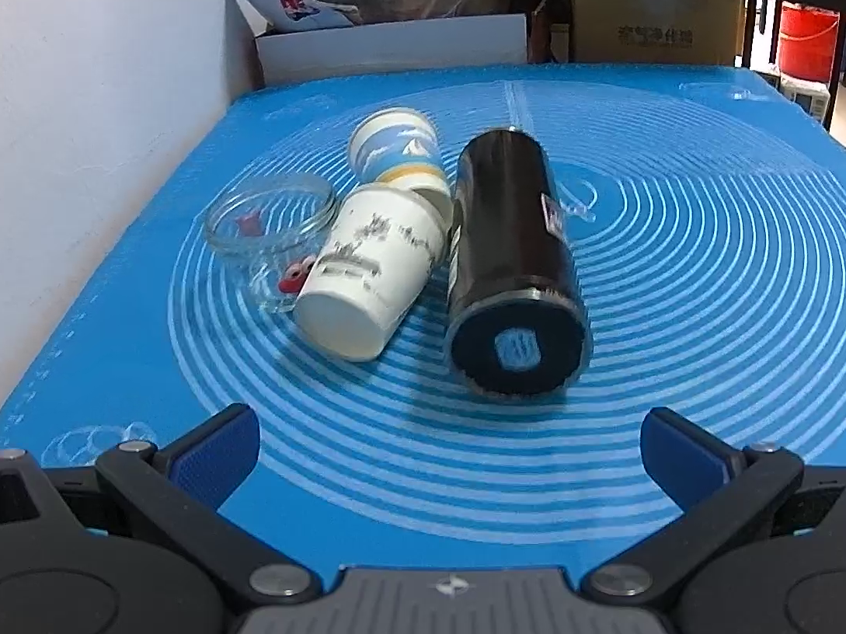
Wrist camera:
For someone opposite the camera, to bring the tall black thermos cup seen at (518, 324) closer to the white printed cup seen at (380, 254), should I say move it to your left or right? Right.
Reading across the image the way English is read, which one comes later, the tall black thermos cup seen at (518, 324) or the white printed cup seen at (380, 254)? The tall black thermos cup.
